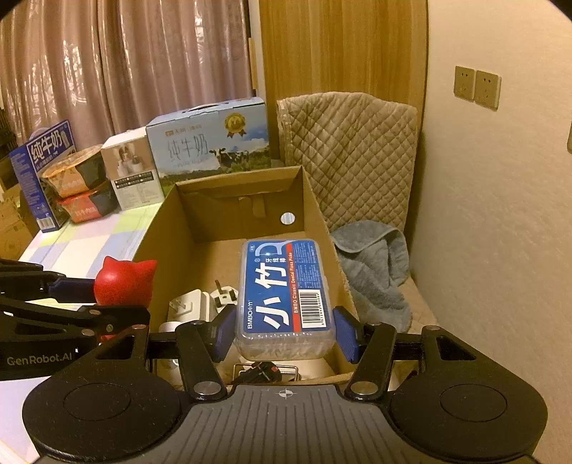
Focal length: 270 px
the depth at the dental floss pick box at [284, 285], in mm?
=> 141mm
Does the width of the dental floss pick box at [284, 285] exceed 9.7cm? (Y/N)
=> N
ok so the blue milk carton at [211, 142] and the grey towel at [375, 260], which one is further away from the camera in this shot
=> the grey towel
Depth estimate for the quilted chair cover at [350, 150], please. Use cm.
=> 68.5cm
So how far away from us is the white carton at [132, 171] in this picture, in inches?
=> 21.1in
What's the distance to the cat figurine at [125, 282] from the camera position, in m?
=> 0.150m
